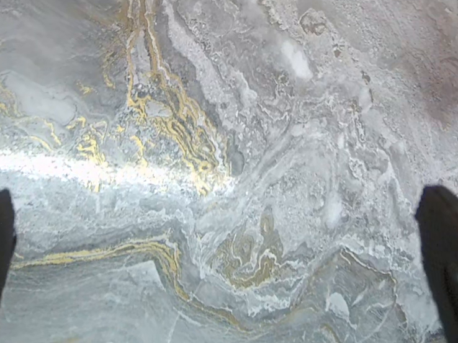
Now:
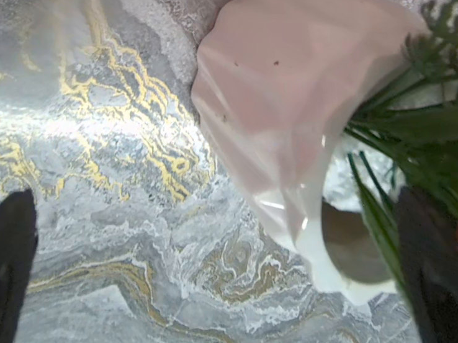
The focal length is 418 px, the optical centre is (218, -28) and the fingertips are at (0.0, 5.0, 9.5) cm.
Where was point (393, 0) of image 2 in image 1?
[362, 48]
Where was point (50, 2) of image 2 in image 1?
[125, 39]
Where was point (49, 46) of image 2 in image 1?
[121, 70]
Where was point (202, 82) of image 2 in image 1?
[222, 103]
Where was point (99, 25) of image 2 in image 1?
[155, 57]
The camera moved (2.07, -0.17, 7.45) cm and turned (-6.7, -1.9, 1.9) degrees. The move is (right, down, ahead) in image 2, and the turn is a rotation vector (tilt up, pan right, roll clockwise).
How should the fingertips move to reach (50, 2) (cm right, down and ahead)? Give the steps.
Same point in image 1: (125, 39)
Lens distortion: small
Without the rotation = (125, 39) rotated by (6.7, 1.9, -1.9) degrees = (142, -8)
Shift in x = 142 - 50 = 92 px
Pixels from centre = 142 - 218 = -76 px
Depth = (focal length * move right - pixels from centre * move ahead) / shift = (418 * 2.07 - (-76) * 7.45) / 92 = (865.26 - (-566.2)) / 92 = 1431.46 / 92 = 15.6 cm
Right of the camera = (x - centre x) * depth / focal length = (50 - 218) * 15.6 / 418 = -6.3 cm
Down from the camera = (y - centre y) * depth / focal length = (2 - (-28)) * 15.6 / 418 = 1.1 cm
From the fingertips = (right, down, depth) - fingertips = (-6.3, 1.1, 15.6) - (0.0, 5.0, 9.5) = (-6.3, -3.9, 6.1) cm
Between the fingers? no
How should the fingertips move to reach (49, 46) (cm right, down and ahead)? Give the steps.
Same point in image 1: (121, 70)
Lens distortion: small
Without the rotation = (121, 70) rotated by (6.7, 1.9, -1.9) degrees = (140, 22)
Shift in x = 140 - 49 = 91 px
Pixels from centre = 140 - 218 = -78 px
Depth = (focal length * move right - pixels from centre * move ahead) / shift = (418 * 2.07 - (-78) * 7.45) / 91 = (865.26 - (-581.1)) / 91 = 1446.36 / 91 = 15.9 cm
Right of the camera ~ -6.4 cm
Down from the camera ~ 2.6 cm
From the fingertips = (right, down, depth) - fingertips = (-6.4, 2.6, 15.9) - (0.0, 5.0, 9.5) = (-6.4, -2.4, 6.4) cm
Between the fingers? no
